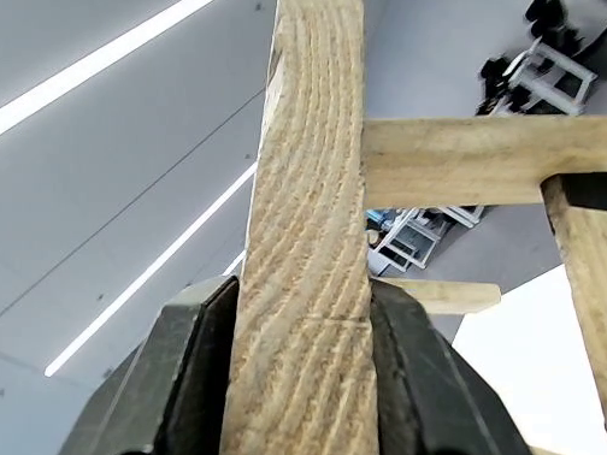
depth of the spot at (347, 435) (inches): 2.5
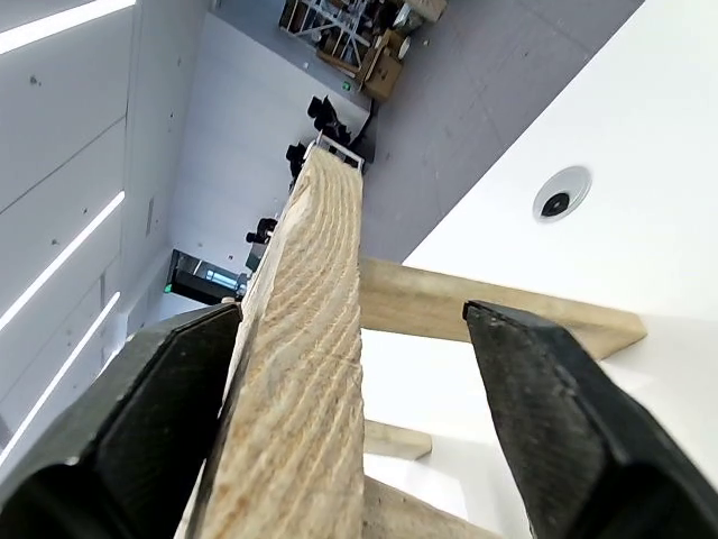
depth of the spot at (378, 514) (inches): 2.7
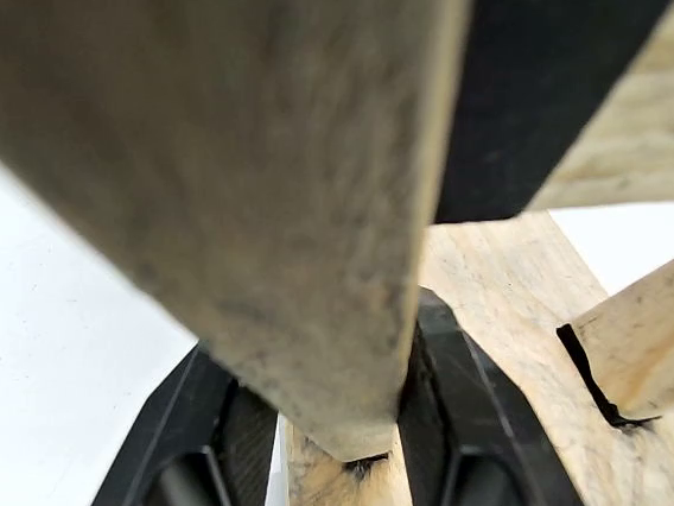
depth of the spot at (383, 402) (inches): 2.7
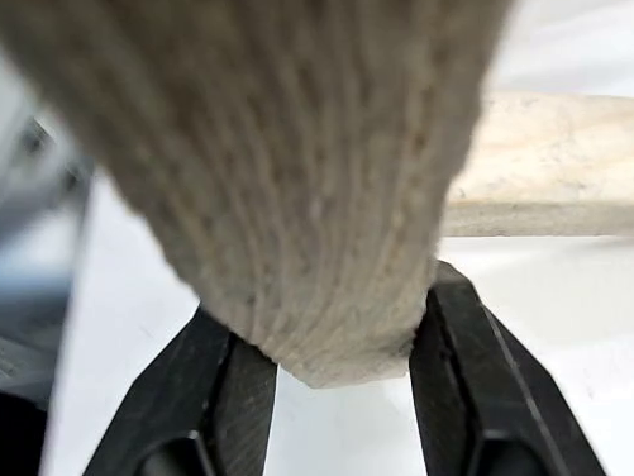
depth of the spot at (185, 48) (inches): 1.4
